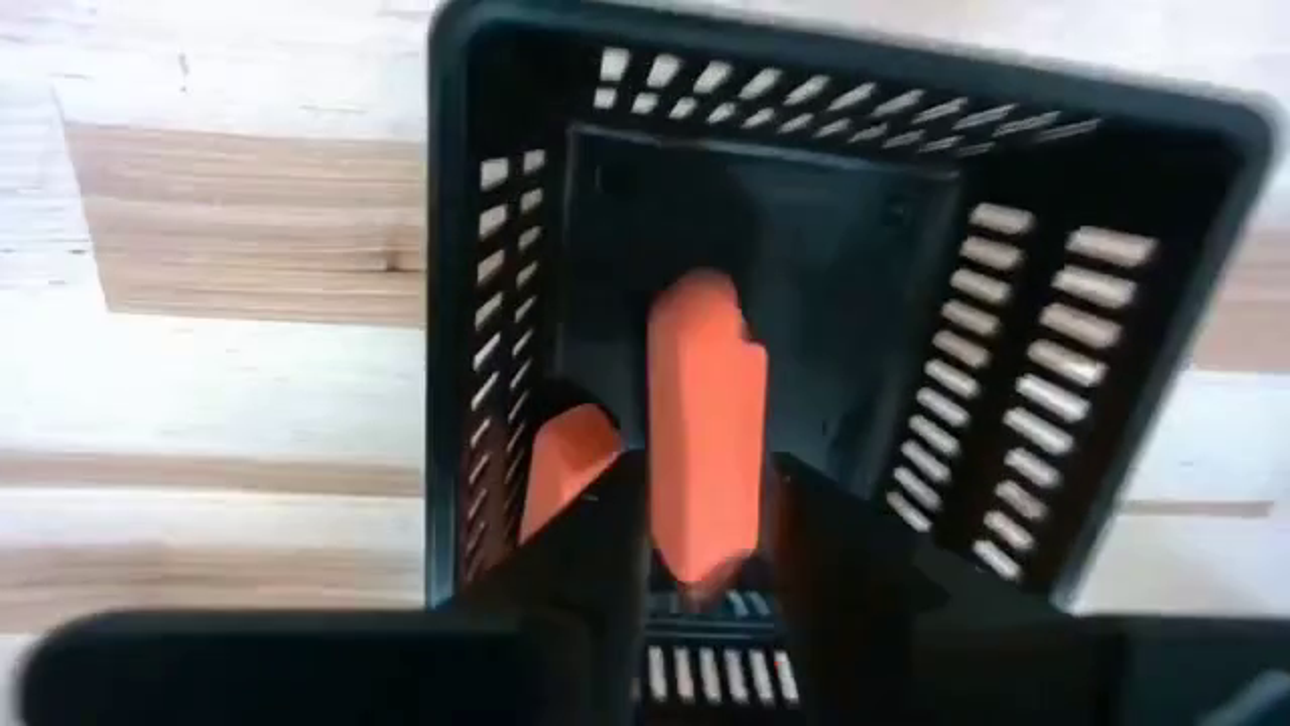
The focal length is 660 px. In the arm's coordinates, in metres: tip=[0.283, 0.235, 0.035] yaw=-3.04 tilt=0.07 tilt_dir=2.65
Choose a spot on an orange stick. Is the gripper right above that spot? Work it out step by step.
Orange stick: at (704, 436)
Spot straight below the gripper: (708, 475)
Offset right in the image ~ -0.001 m
Offset up in the image ~ 0.007 m
Image right, in the arm's axes = (cos(yaw), sin(yaw)) = (cos(-3.04), sin(-3.04)) = (-0.995, -0.101)
Image up, in the arm's axes = (-sin(yaw), cos(yaw)) = (0.101, -0.995)
Move = offset right * image right + offset up * image up = -0.001 * (-0.995, -0.101) + 0.007 * (0.101, -0.995) = (0.002, -0.007) m
Target = tip + move = (0.283, 0.235) + (0.002, -0.007) = (0.285, 0.228) m
Length of the move = sqrt(0.002**2 + (-0.007)**2) = 0.007 m
Lined up (within 0.02 m)? 0.007 < 0.02, so yes
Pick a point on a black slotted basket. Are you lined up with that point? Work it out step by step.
Black slotted basket: at (1049, 321)
Spot straight below the gripper: (708, 475)
Offset right in the image ~ 0.062 m
Offset up in the image ~ 0.022 m
Image right, in the arm's axes = (cos(yaw), sin(yaw)) = (cos(-3.04), sin(-3.04)) = (-0.995, -0.101)
Image up, in the arm's axes = (-sin(yaw), cos(yaw)) = (0.101, -0.995)
Move = offset right * image right + offset up * image up = 0.062 * (-0.995, -0.101) + 0.022 * (0.101, -0.995) = (-0.059, -0.028) m
Target = tip + move = (0.283, 0.235) + (-0.059, -0.028) = (0.224, 0.207) m
Length of the move = sqrt((-0.059)**2 + (-0.028)**2) = 0.065 m
Lined up (within 0.02 m)? 0.065 >= 0.02, so no
